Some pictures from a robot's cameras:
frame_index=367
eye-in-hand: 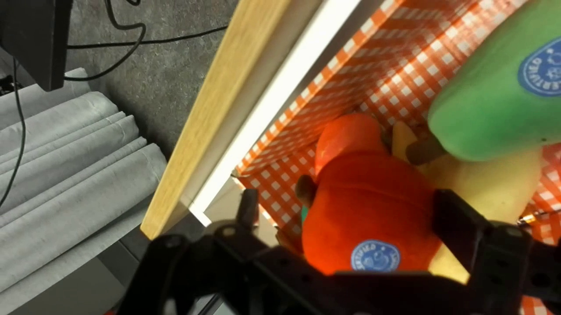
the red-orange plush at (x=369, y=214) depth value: 5.7 inches
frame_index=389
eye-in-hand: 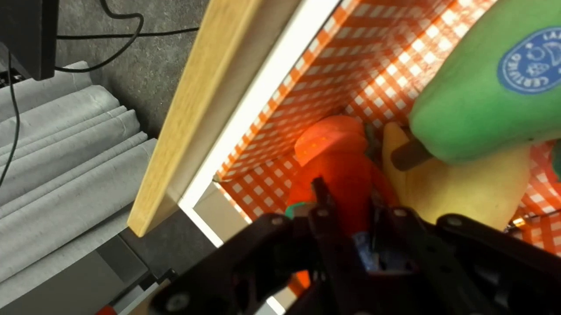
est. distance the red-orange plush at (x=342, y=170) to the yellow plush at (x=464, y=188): 2.4 inches
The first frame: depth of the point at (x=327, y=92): 6.3 inches
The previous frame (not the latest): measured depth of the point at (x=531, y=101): 4.7 inches
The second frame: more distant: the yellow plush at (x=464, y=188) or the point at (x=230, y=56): the yellow plush at (x=464, y=188)
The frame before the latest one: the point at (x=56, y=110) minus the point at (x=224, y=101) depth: 53.2 inches
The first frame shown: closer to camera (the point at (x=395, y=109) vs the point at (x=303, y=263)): the point at (x=303, y=263)
